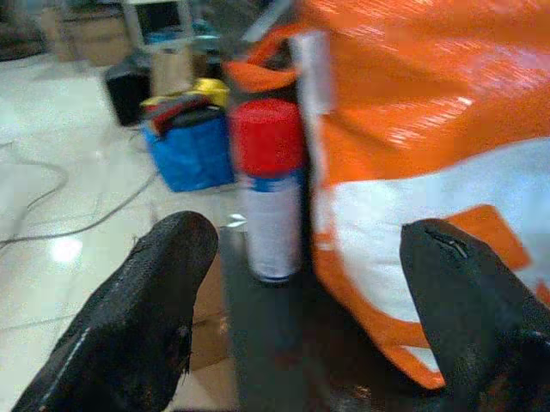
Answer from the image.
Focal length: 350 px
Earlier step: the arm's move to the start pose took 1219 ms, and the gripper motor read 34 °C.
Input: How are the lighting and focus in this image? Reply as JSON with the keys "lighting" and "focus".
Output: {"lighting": "bright, with reflections on the floor and the orange bag", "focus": "soft and blurry, especially in the background"}
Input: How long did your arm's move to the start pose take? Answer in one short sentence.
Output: The move to the start pose took 1219 ms.
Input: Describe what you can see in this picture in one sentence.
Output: Two dark gripper fingers frame a view of a red-capped spray can on a dark surface beside a large orange and white bag, with a blue bag, boxes and cables on a pale tiled floor behind.
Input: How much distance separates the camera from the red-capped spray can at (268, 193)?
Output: 0.345 metres.
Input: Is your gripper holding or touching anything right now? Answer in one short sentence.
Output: No, your gripper's fingers are open and nothing is held between them.
